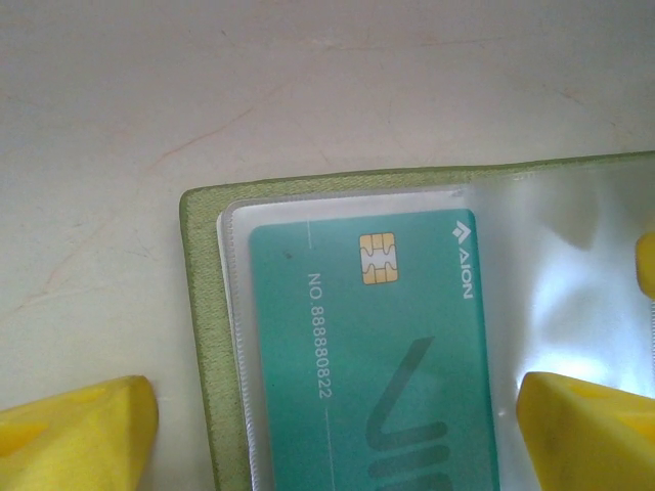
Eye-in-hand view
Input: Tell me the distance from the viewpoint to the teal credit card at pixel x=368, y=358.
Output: Approximately 9.0 cm.
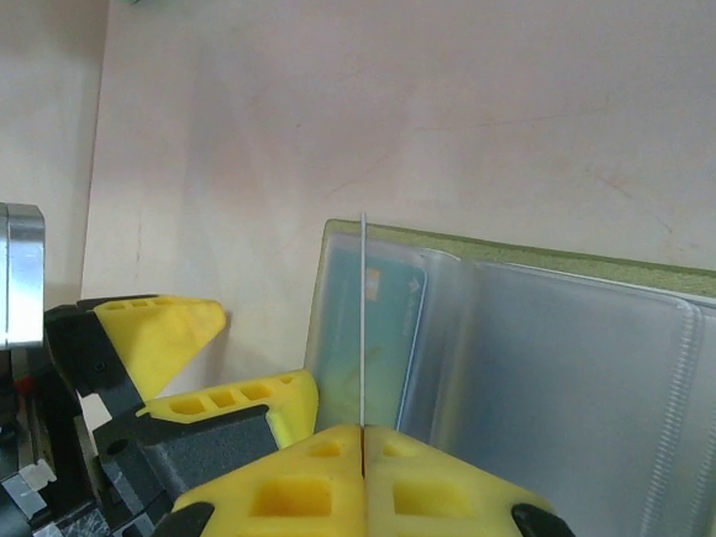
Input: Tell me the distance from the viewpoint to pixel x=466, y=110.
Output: Approximately 15.5 cm.
